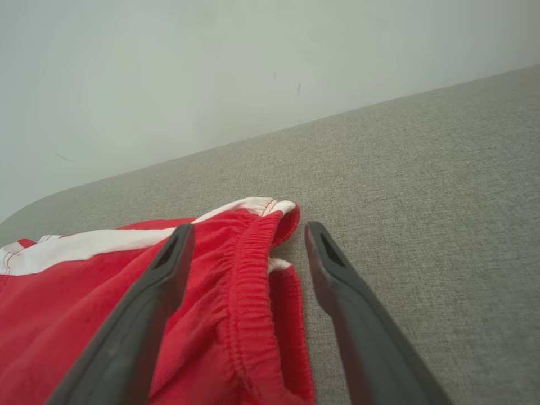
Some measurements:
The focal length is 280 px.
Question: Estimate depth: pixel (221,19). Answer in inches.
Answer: 15.3in

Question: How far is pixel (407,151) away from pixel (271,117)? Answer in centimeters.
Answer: 30.5cm

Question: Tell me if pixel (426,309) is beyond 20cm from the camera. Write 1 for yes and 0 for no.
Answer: 0

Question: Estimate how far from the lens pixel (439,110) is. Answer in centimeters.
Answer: 24.7cm

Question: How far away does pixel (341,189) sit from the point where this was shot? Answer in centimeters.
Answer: 19.1cm

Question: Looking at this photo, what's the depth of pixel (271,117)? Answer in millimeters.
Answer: 475mm

